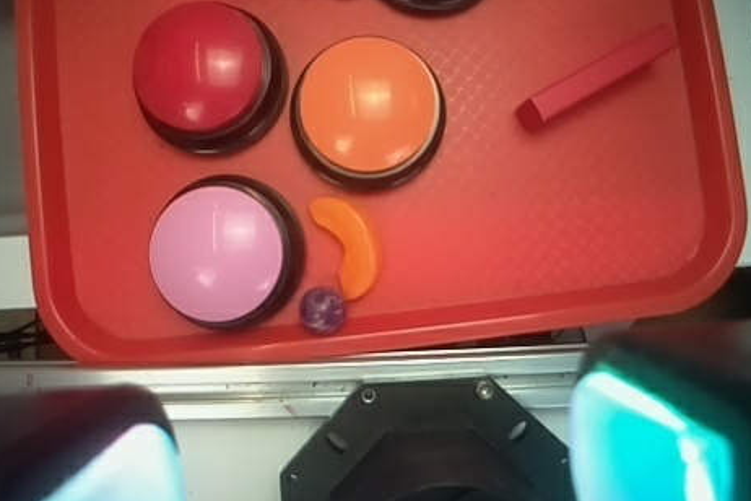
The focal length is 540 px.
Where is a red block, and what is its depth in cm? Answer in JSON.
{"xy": [599, 78], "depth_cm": 29.1}
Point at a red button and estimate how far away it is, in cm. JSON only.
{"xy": [205, 70], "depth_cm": 28.3}
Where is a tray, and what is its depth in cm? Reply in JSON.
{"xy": [620, 235], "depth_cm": 31.3}
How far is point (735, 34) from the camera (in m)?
0.326
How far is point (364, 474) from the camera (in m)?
0.243
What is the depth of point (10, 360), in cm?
31.4
